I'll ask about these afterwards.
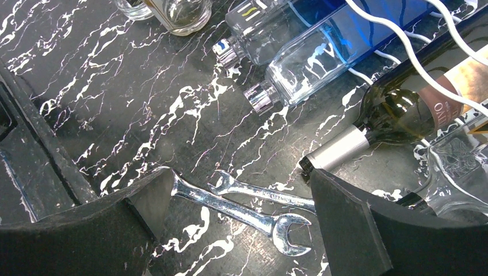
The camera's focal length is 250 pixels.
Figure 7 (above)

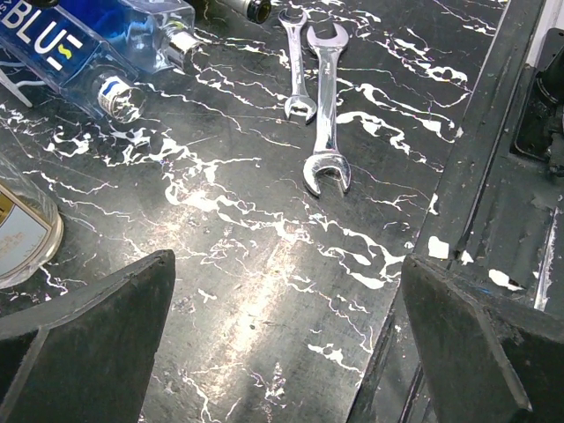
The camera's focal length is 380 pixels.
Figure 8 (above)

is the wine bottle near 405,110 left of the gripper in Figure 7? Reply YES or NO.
NO

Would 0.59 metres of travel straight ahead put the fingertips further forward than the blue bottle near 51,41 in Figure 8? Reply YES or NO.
YES

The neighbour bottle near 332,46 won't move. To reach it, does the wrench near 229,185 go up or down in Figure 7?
up

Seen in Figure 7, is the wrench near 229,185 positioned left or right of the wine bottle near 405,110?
left

